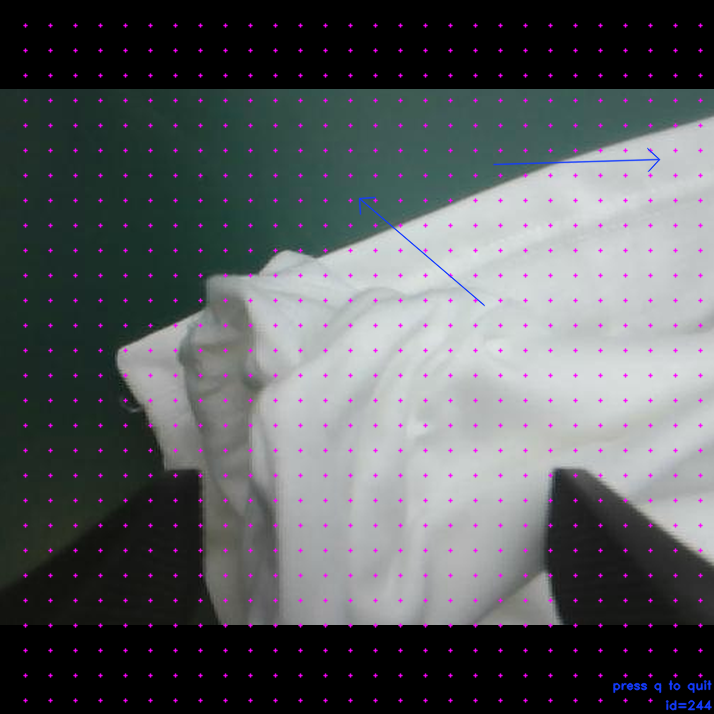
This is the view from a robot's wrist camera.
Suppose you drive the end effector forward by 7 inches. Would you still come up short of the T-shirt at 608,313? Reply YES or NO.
NO
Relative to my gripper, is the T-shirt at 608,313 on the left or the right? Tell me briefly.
Hmm, right.
